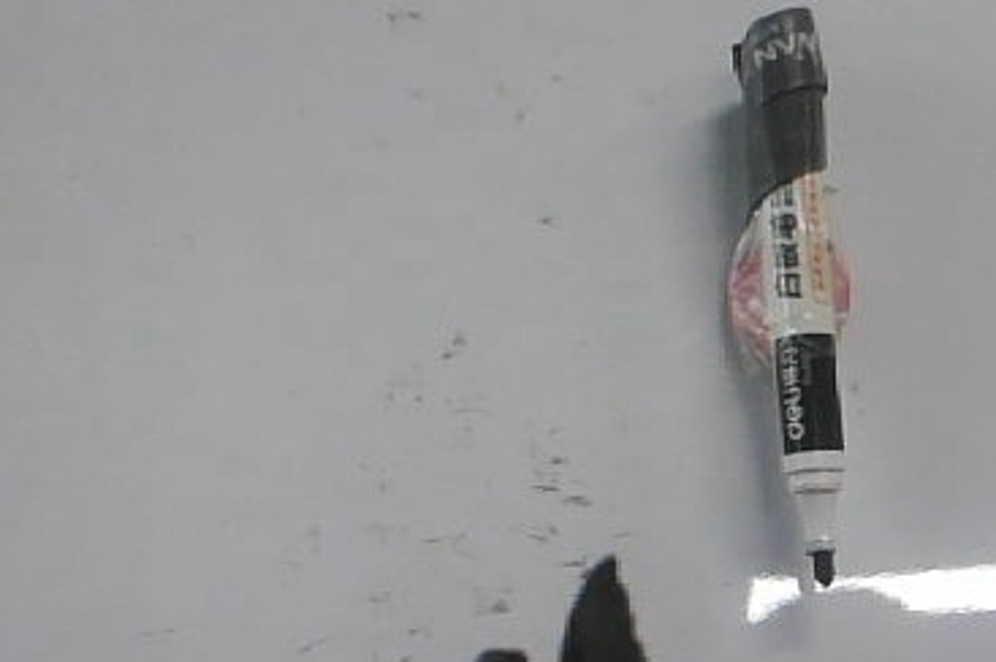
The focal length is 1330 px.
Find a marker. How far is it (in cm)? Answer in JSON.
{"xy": [777, 63], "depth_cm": 31.5}
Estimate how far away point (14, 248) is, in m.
0.350
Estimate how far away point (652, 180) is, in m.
0.341
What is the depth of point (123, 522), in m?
0.335
